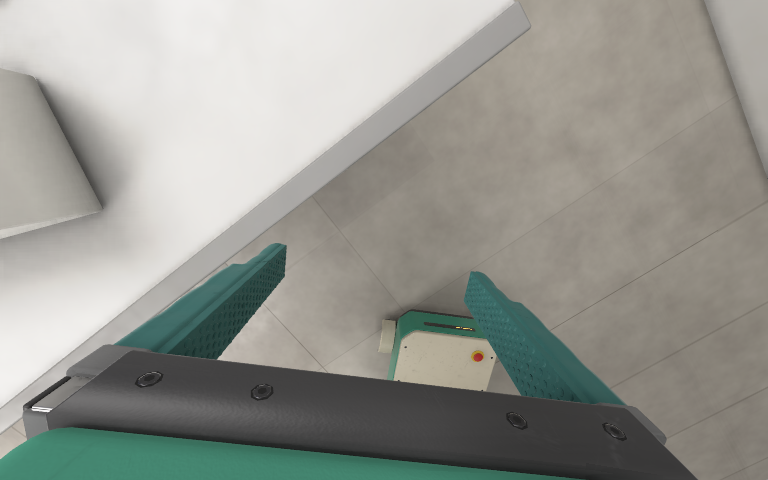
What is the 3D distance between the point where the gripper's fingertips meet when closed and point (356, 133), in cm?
10.5

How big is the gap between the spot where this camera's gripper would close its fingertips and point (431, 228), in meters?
0.964

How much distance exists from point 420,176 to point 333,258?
1.534ft

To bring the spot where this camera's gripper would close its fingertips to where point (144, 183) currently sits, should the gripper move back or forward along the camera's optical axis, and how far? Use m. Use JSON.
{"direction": "forward", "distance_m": 0.022}

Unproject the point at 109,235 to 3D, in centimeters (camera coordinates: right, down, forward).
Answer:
(-22.4, -0.4, 23.9)

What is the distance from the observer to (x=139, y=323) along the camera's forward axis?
0.256 metres

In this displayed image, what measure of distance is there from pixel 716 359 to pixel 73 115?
7.147ft

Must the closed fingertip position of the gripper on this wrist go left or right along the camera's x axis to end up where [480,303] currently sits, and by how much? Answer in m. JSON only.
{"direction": "right", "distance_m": 0.064}

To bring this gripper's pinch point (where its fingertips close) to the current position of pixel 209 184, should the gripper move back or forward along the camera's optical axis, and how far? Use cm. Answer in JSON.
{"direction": "forward", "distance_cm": 2.3}

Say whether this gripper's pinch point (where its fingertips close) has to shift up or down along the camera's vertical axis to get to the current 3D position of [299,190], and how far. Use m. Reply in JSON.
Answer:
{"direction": "up", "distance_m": 0.063}

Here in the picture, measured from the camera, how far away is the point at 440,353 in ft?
3.427

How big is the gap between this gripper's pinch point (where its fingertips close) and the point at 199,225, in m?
0.154

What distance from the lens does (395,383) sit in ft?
0.241

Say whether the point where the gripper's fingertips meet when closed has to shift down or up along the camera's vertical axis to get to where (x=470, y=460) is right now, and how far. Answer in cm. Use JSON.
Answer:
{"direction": "down", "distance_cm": 1.9}

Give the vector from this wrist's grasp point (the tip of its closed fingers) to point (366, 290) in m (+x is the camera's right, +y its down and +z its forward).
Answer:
(-0.068, 0.186, 1.006)

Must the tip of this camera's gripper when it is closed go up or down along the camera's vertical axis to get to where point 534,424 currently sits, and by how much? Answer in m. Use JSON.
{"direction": "down", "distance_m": 0.019}

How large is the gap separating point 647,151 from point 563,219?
1.233ft

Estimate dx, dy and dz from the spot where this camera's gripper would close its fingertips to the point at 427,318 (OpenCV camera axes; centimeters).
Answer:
(17.0, 27.5, 90.7)

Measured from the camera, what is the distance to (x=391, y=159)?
107.7cm

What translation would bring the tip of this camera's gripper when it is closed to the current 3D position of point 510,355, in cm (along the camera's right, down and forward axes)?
(6.5, 3.1, -6.7)
